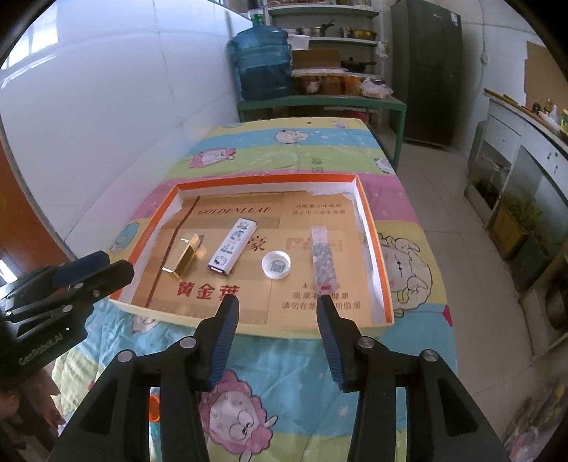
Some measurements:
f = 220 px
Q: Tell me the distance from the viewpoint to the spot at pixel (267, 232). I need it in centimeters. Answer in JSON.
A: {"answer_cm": 28}
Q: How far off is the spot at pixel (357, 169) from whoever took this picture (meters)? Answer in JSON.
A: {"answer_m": 0.39}
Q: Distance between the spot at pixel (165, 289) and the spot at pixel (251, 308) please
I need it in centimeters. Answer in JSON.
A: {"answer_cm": 11}
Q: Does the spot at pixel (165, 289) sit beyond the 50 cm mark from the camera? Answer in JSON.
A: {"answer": false}
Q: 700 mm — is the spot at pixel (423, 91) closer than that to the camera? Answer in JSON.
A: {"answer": false}
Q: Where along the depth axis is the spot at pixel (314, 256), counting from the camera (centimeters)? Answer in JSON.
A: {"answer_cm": 22}
